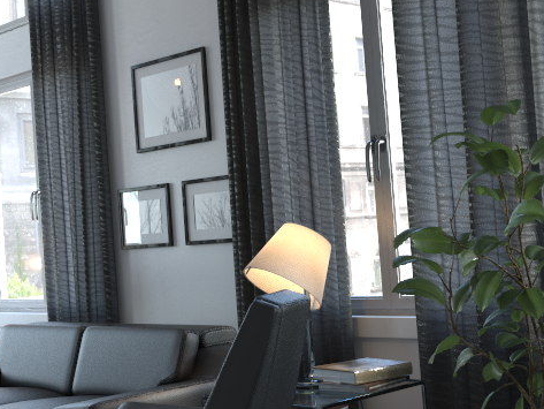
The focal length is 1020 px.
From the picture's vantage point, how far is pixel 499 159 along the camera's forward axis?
3152 mm

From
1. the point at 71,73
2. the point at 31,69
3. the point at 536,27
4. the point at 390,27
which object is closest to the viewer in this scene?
the point at 536,27

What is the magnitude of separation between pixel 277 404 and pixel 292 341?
18 centimetres

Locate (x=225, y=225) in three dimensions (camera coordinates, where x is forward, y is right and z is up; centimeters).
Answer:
(494, -22, -10)

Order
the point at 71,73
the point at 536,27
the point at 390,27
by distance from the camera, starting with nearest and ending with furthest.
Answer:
the point at 536,27, the point at 390,27, the point at 71,73

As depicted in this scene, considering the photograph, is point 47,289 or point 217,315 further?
point 47,289

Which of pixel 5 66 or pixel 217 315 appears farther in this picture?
pixel 5 66

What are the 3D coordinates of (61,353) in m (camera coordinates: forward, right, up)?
(4.74, -0.98, -0.69)

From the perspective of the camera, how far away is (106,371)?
14.6ft

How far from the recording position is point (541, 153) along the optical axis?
3.18 m

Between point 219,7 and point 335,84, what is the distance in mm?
728

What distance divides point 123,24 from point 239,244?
1549 millimetres

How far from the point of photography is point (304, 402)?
347 cm

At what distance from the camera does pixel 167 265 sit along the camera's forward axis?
529 cm

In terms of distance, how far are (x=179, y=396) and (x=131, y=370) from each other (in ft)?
1.79

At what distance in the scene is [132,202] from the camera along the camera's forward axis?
5457 millimetres

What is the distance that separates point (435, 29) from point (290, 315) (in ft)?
5.11

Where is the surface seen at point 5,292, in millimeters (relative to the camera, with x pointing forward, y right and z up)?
(6558, -1726, -565)

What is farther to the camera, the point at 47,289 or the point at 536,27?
the point at 47,289

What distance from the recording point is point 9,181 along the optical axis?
648cm

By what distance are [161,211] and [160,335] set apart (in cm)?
115

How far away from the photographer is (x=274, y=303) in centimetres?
280

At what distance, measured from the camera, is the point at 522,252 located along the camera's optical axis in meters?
3.18
